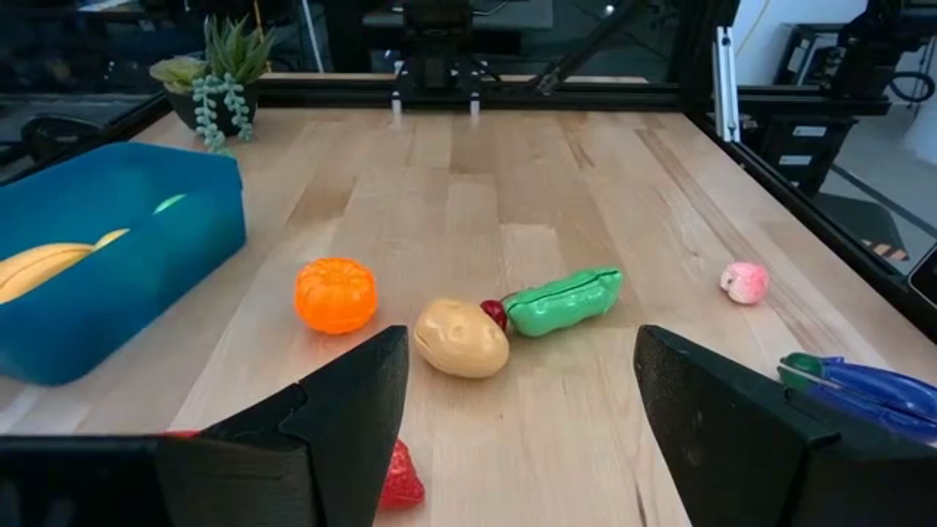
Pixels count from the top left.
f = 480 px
To help someone find the strawberry at (401, 495), should I tell them to look right of the green pea pod at (554, 306) in the image? Format: JSON
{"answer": "no"}
To tow the green pea pod at (554, 306) over to the strawberry at (401, 495), which way should the robot drag it, right or left? Format: JSON
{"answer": "left"}
